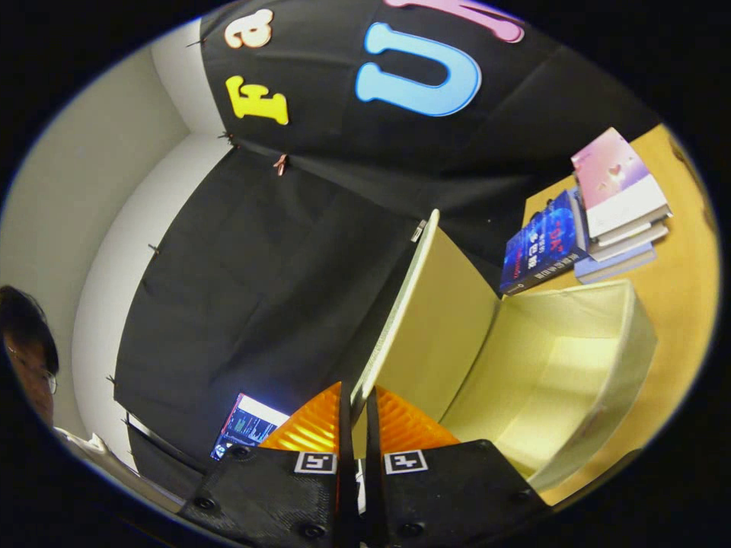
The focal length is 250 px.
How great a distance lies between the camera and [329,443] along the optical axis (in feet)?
0.249

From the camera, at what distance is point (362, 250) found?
1.041 meters

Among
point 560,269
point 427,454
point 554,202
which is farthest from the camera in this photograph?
point 554,202

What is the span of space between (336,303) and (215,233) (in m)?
0.745

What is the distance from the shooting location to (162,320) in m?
0.925

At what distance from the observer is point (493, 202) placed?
79.9 cm

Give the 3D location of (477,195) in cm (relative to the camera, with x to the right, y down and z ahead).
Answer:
(41.1, -33.1, 81.0)

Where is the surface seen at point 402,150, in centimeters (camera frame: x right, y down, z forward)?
(13.2, -50.3, 77.8)

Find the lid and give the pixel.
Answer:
[431, 320]

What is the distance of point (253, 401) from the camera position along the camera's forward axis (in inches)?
30.01

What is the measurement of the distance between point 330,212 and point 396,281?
0.464 metres

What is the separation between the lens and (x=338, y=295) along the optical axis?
996mm

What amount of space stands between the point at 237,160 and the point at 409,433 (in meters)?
1.606

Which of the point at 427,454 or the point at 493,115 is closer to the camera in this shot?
the point at 427,454

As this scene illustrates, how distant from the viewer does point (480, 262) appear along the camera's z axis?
0.961 metres

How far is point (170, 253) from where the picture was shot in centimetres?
104.2

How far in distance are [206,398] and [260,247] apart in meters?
0.853

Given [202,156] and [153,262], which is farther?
[202,156]
